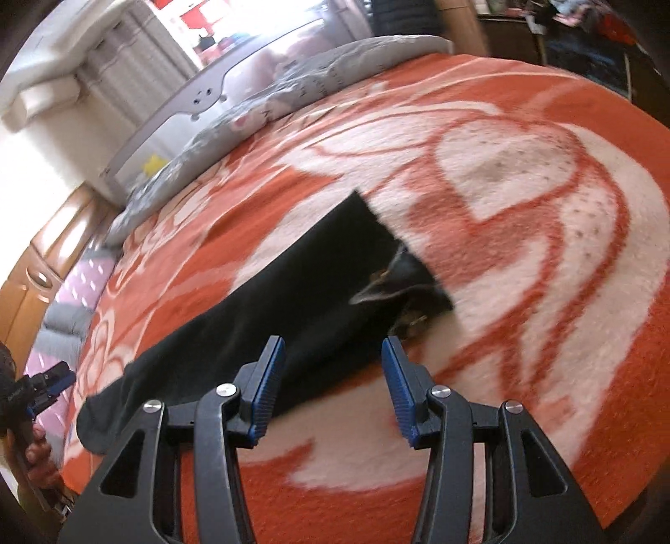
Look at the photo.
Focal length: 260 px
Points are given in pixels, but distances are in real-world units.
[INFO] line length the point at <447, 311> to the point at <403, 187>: 15.4 centimeters
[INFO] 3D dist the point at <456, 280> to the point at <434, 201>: 9.3 centimeters
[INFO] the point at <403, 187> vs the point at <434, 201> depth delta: 3.3 centimeters
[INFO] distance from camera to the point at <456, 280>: 16.3 centimeters
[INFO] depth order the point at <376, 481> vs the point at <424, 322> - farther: The point at <424, 322>
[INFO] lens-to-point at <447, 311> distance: 15.3 centimeters
